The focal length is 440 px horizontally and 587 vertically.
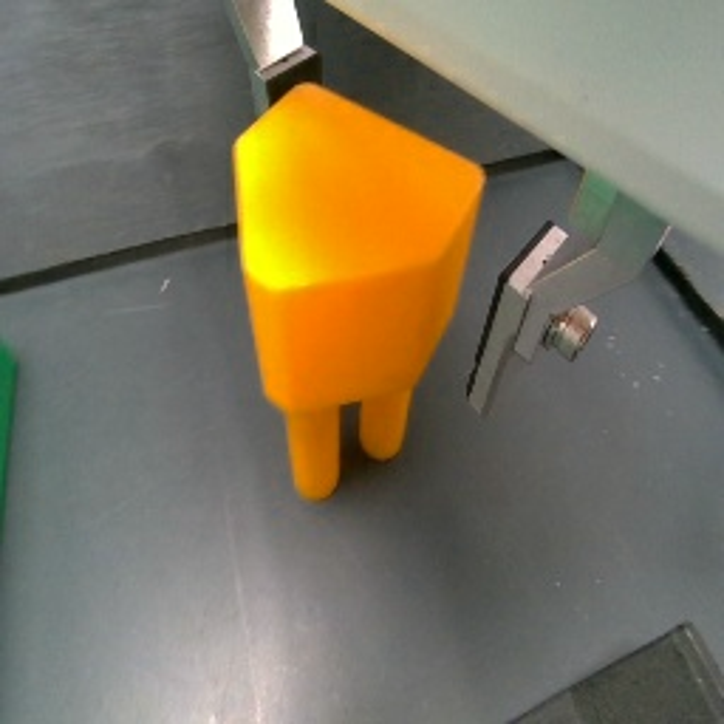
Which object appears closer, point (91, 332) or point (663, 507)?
point (663, 507)

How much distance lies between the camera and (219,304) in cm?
22.8

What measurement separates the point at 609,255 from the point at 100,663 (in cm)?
18.0

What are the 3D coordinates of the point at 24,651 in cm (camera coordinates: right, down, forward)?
(-11.5, 7.5, 15.3)

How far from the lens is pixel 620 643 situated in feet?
0.523

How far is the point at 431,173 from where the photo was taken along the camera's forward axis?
0.379 feet

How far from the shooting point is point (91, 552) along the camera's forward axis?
0.169 meters

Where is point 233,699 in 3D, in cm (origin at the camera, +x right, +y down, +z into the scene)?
(-4.1, 8.5, 14.8)

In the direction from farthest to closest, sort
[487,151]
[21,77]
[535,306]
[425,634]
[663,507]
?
[487,151]
[21,77]
[663,507]
[425,634]
[535,306]

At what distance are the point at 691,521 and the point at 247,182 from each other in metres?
0.199

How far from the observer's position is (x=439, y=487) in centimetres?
18.5

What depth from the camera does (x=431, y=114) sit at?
0.863 feet

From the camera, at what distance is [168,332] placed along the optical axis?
0.716 feet

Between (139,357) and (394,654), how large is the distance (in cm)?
15.2

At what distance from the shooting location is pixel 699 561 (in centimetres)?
17.4

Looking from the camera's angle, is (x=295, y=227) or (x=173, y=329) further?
(x=173, y=329)

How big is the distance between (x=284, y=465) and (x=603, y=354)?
0.162 metres

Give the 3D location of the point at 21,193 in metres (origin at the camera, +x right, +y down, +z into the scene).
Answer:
(-0.166, -0.064, 0.219)

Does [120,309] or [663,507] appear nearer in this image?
[663,507]

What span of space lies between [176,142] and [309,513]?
0.530 ft

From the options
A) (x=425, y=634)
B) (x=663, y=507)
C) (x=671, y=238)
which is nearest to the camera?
(x=425, y=634)

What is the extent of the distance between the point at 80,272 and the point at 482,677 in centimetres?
23.8

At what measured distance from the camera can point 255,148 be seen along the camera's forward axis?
4.86 inches
